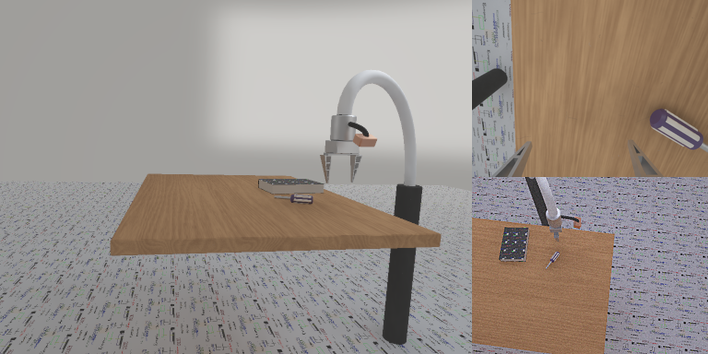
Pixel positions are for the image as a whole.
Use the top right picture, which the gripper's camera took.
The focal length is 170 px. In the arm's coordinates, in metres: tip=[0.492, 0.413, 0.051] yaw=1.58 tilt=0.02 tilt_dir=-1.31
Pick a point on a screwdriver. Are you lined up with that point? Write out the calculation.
Screwdriver: at (677, 130)
Going straight down, the gripper lands at: (583, 105)
Offset right in the image: about 0.102 m
Offset up in the image: about -0.017 m
Image right, in the arm's axes = (cos(yaw), sin(yaw)) = (cos(1.58), sin(1.58)) = (-0.009, 1.000)
Image up, in the arm's axes = (-sin(yaw), cos(yaw)) = (-1.000, -0.009)
Move = offset right * image right + offset up * image up = 0.102 * (-0.009, 1.000) + (-0.017) * (-1.000, -0.009) = (0.016, 0.102) m
Goal = tip + move = (0.492, 0.413) + (0.016, 0.102) = (0.508, 0.515) m
Length of the move = sqrt(0.016^2 + 0.102^2) = 0.103 m
Lined up (within 0.02 m)? 0.103 >= 0.02, so no
